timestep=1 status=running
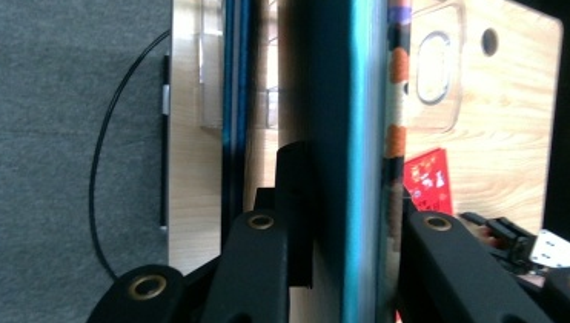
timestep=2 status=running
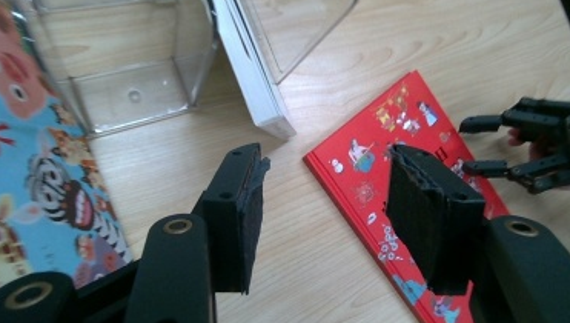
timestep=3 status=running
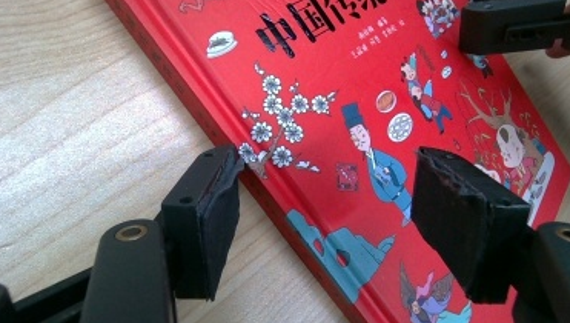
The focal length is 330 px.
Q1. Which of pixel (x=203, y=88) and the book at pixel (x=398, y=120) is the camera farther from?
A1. book at pixel (x=398, y=120)

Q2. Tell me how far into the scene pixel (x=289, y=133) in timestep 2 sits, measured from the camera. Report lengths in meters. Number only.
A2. 0.276

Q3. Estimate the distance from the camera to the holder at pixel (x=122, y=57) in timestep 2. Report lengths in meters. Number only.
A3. 0.268

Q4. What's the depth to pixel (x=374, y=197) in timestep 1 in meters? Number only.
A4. 0.063

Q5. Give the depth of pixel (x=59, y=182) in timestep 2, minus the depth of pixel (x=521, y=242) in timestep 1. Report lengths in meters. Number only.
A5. -0.346

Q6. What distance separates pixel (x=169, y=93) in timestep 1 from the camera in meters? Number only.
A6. 0.361

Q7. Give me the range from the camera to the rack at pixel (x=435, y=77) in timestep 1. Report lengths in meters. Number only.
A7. 0.370

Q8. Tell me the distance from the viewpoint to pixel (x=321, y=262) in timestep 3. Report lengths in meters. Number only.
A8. 0.107

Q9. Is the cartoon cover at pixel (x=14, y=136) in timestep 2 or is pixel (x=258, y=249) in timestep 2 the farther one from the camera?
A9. pixel (x=258, y=249) in timestep 2

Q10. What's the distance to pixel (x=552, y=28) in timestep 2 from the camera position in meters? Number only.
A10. 0.504

